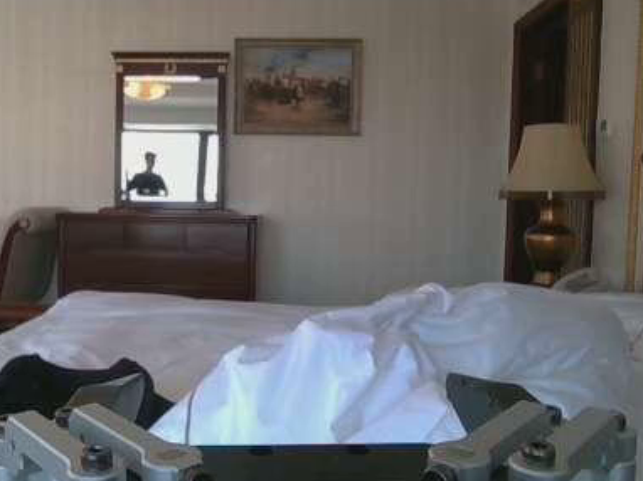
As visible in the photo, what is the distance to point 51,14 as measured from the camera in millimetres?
4066

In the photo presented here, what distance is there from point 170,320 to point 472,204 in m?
2.856

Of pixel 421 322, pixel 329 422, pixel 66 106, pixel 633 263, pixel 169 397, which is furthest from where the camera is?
pixel 66 106

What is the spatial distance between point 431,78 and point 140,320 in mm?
2976

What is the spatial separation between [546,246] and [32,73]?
127.11 inches

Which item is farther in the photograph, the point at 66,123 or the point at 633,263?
the point at 66,123

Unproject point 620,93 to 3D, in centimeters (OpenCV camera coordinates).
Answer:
(123.5, -61.3, 285.8)

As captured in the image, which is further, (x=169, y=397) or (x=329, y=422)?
(x=169, y=397)

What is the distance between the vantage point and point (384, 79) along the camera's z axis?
419.8 cm

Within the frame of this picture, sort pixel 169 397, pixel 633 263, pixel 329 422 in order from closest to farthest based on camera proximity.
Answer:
pixel 329 422, pixel 169 397, pixel 633 263

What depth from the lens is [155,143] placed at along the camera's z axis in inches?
161.67

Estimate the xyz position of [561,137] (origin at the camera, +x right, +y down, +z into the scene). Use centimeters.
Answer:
(100.5, -43.8, 288.7)

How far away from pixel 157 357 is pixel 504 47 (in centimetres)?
349.6

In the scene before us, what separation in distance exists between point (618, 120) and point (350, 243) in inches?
71.30

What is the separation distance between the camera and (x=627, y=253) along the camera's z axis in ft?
9.096

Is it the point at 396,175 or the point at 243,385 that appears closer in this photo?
the point at 243,385

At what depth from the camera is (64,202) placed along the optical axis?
4.140 m

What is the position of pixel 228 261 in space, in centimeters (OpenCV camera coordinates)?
(-53.3, 11.9, 372.8)

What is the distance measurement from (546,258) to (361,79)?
178.9 cm

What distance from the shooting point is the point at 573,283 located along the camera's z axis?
2687mm

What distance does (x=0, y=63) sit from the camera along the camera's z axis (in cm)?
406.7

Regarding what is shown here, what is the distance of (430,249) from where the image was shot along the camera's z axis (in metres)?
4.274

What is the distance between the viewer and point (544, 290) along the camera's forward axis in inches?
43.02
